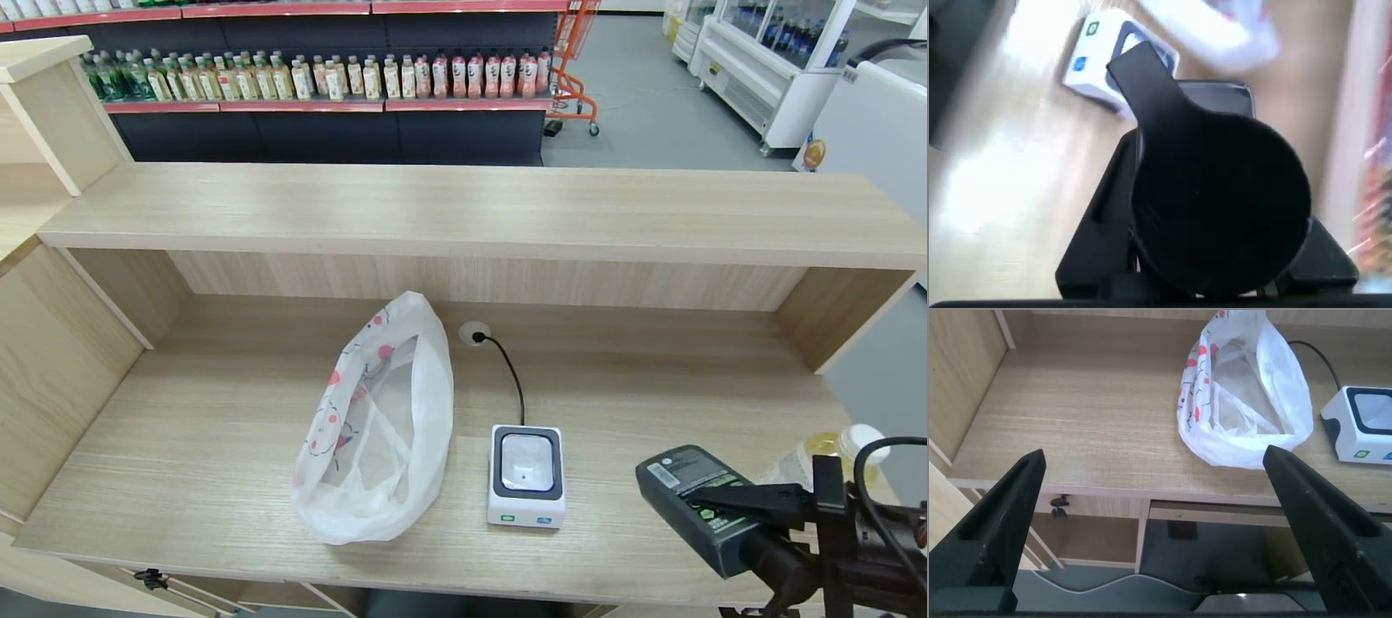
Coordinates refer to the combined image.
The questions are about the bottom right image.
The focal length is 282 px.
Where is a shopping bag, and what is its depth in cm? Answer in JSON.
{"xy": [1239, 396], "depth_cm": 51.9}
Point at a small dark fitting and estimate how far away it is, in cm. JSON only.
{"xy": [1057, 506], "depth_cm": 47.3}
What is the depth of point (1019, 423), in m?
0.486
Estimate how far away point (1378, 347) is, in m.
0.636
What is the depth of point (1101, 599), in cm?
99.8
